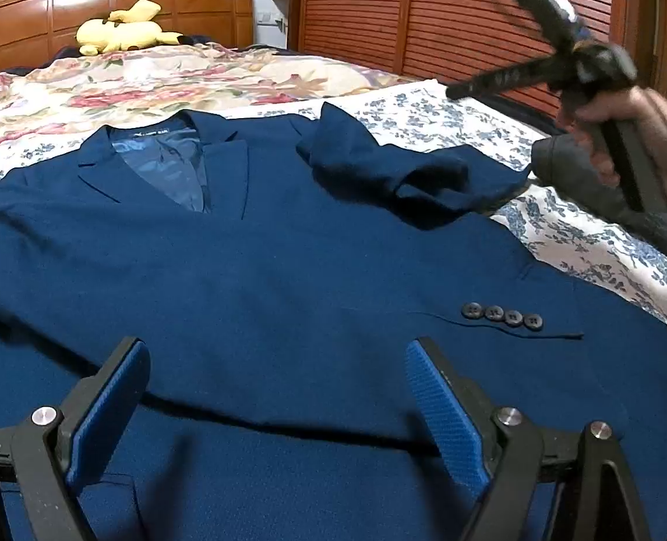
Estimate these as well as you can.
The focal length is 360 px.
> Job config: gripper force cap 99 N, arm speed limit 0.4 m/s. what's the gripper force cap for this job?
99 N
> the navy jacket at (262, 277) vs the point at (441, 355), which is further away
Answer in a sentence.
Between the point at (441, 355) and the navy jacket at (262, 277), the one that lies farther from the camera is the navy jacket at (262, 277).
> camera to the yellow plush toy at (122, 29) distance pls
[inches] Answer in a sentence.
In this image, the depth of the yellow plush toy at (122, 29) is roughly 39.7 in.
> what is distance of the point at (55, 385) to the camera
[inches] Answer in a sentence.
From where the picture was taken, the point at (55, 385) is about 5.0 in away.
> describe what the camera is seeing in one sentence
A blue suit jacket is laid out on a bed with patterned bedding, with gripper jaws in the foreground, a hand holding a black device at the right and a yellow plush toy at the back.
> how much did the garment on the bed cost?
Can't tell from a photo.
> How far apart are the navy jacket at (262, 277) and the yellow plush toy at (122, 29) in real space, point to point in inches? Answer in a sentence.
The real-world distance between the navy jacket at (262, 277) and the yellow plush toy at (122, 29) is approximately 57.9 in.
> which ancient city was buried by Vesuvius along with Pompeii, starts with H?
Herculaneum
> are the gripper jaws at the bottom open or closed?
The jaws are open, with a wide gap between them.
